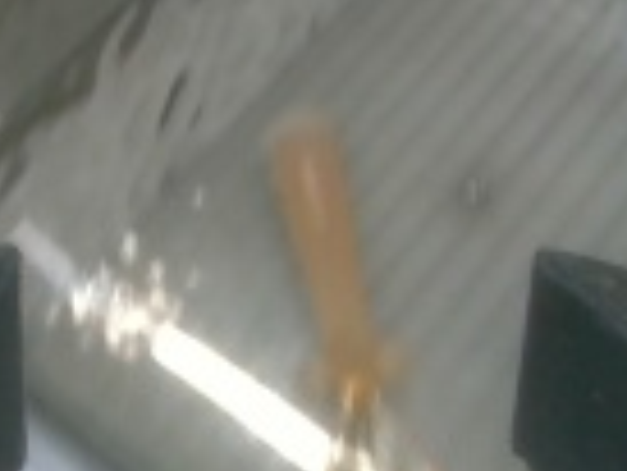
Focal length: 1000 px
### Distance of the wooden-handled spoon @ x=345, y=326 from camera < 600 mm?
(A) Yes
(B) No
(A)

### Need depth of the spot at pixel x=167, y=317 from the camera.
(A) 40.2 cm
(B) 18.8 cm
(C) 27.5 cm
(C)

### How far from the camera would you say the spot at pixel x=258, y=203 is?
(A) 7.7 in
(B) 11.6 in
(B)

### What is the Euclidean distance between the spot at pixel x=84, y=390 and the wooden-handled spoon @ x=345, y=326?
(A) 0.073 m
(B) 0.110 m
(A)

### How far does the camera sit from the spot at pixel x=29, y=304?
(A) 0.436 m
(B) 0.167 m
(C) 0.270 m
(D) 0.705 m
(C)

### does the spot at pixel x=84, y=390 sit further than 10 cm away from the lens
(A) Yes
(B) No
(A)

